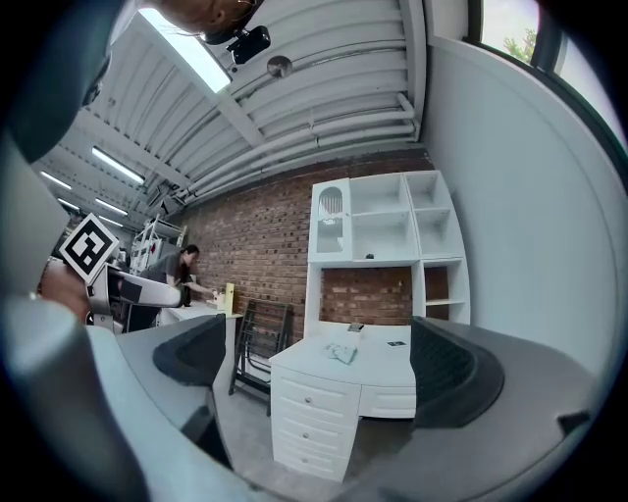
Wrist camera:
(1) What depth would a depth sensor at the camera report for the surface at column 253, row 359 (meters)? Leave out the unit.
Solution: 1.189
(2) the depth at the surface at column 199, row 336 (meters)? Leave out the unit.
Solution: 0.050
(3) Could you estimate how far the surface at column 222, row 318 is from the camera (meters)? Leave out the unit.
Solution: 0.071
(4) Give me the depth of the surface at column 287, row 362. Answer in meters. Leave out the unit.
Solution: 0.542
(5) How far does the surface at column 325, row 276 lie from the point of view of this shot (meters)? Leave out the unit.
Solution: 1.248
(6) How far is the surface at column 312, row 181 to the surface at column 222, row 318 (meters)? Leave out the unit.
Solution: 1.731
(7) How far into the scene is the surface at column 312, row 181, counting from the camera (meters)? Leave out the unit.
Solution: 1.610
